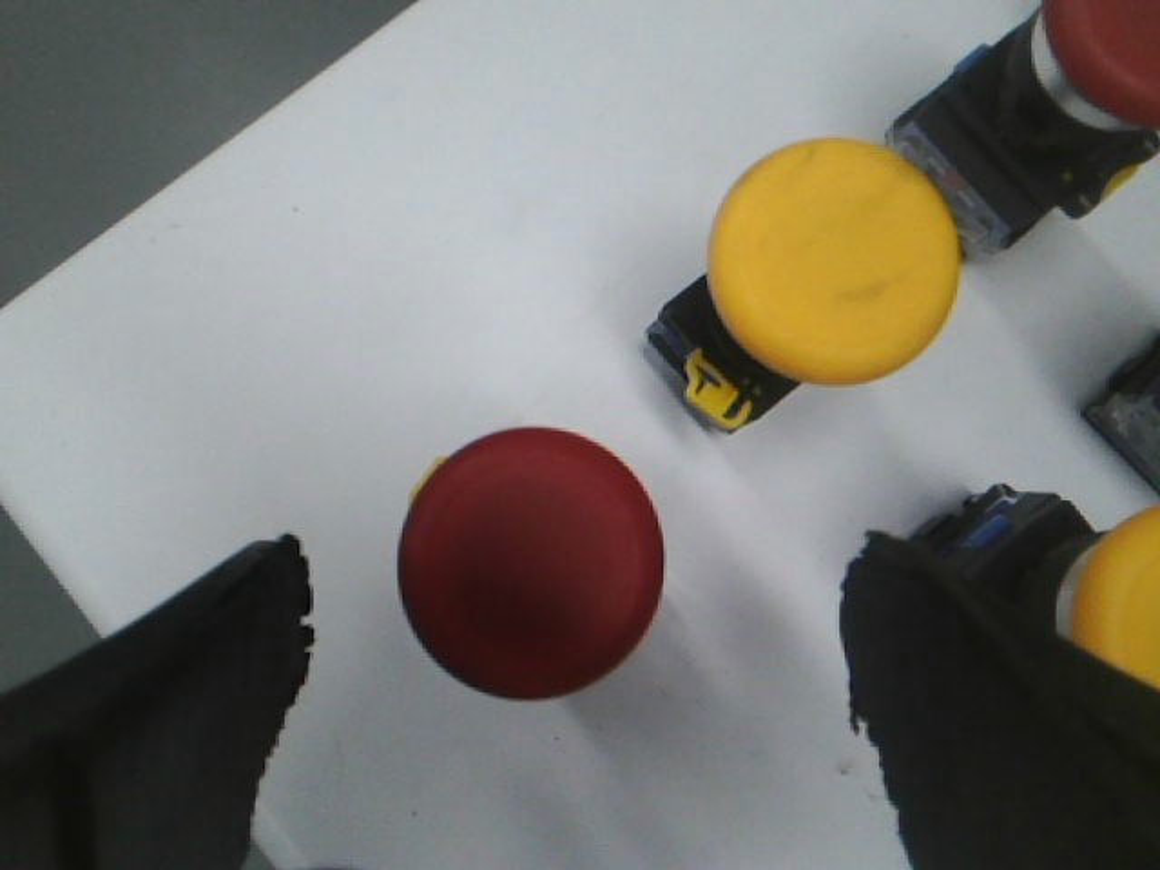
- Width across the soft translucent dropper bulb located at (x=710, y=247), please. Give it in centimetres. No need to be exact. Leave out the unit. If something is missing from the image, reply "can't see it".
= can't see it
- Would a ruler show the yellow button located at (x=832, y=258) as wider than 8 centimeters? Yes or no? If something is missing from the image, reply "can't see it".
= No
- So how far away from us is the white counter located at (x=361, y=327) in this picture? Give it in centimetres. No need to be exact. Leave out the unit. If something is missing from the image, reply "can't see it".
= 21
- How wide does the hand have to open to take the red button located at (x=530, y=560)? Give it in centimetres. No need to be exact. Leave out the unit. If something is missing from the image, reply "can't see it".
= 4
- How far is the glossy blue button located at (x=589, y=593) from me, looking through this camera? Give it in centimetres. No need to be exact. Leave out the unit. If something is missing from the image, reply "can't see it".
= can't see it
